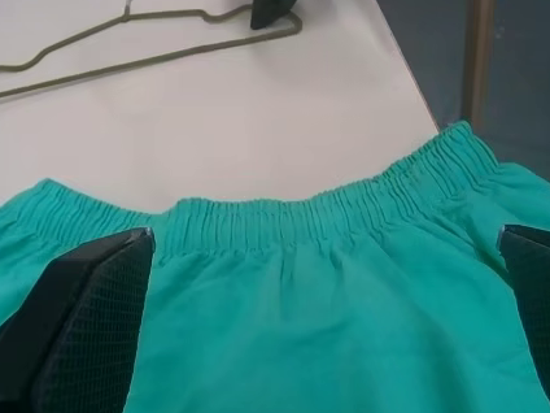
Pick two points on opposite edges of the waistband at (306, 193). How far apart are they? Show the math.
True size ≈ 20.8 cm
Endpoints: (34, 232), (497, 167)
Size in the image = sqrt((497 - 34)^2 + (232 - 167)^2) = 468 px
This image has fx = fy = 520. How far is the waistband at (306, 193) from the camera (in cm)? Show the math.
Distance from the camera = focal length * true size / size in the image = 520 * 20.8 / 468 = 23.1 cm
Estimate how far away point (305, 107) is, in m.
0.29
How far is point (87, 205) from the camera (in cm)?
24.0
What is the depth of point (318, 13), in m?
0.36
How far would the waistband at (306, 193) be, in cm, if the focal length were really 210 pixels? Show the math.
Distance from the camera = focal length * true size / size in the image = 210 * 20.8 / 468 = 9.3 cm
